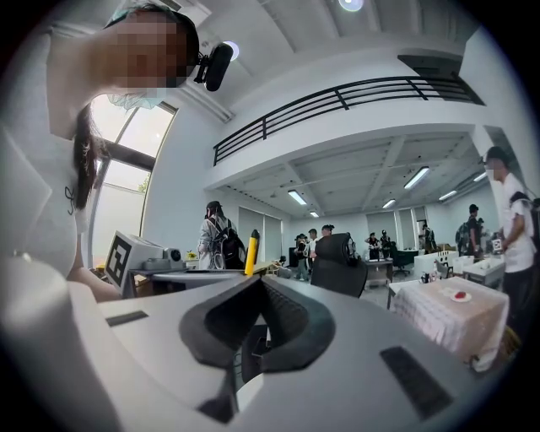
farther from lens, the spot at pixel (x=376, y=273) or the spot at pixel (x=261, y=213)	The spot at pixel (x=261, y=213).
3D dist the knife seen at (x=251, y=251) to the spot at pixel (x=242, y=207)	3.8 metres.
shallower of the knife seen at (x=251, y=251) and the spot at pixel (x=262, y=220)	The knife seen at (x=251, y=251).
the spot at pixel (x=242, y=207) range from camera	3.8 metres.
